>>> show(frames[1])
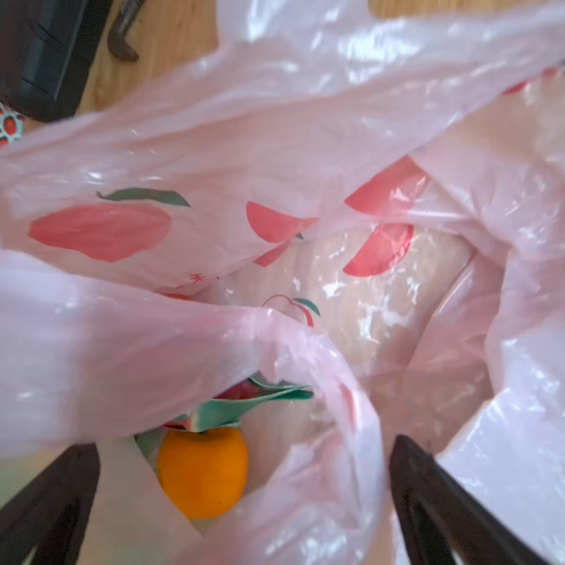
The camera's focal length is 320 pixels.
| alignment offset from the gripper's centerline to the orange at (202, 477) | 0.03 m left; 0.14 m down |
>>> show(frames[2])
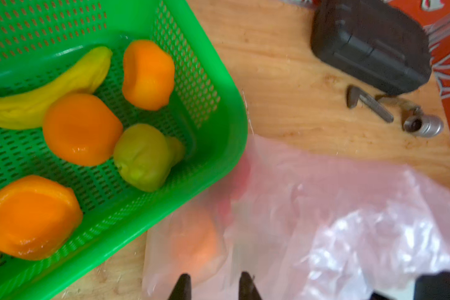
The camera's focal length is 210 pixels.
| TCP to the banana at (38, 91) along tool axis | 0.18 m |
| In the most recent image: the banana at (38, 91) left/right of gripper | left |
